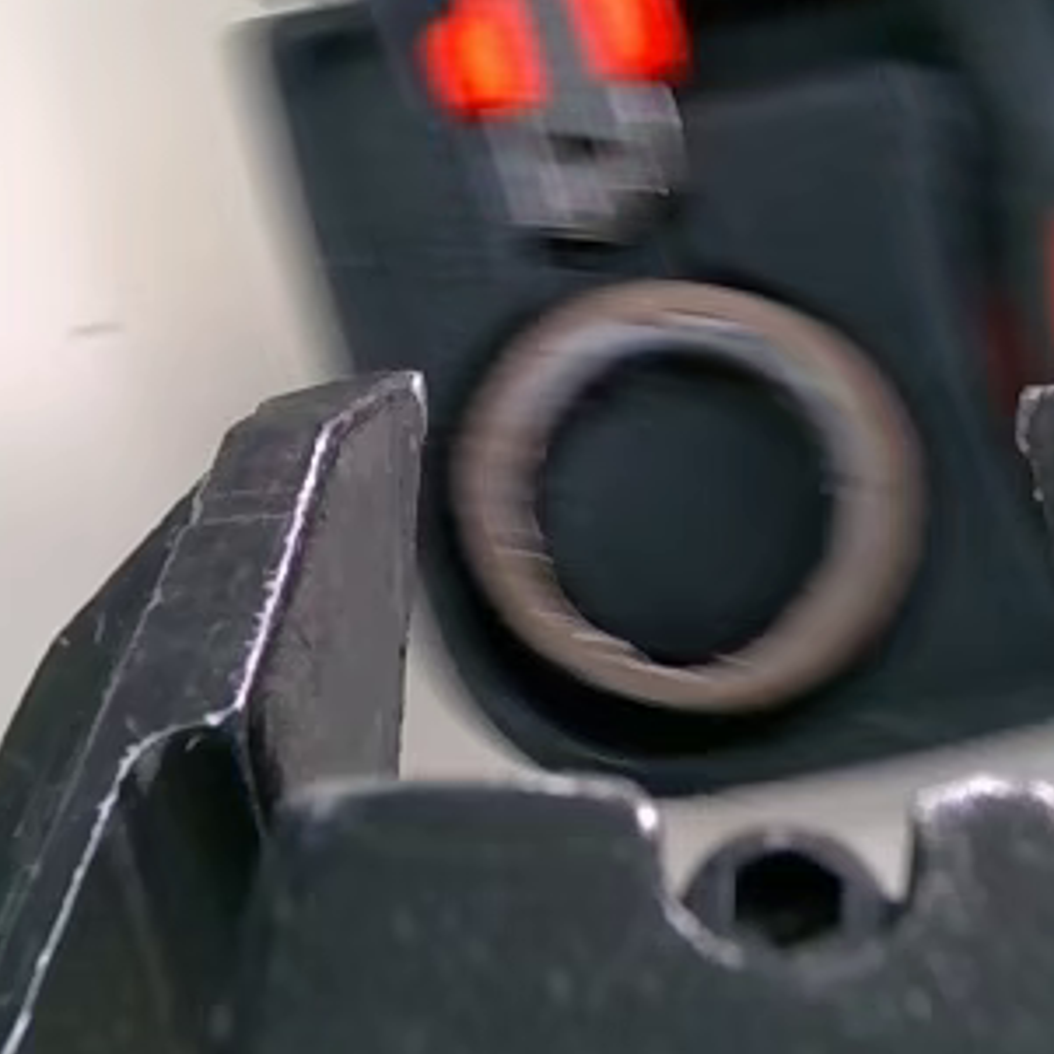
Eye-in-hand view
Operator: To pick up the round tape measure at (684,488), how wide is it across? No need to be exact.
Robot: 5 centimetres
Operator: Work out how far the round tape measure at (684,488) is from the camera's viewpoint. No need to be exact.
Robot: 16 centimetres
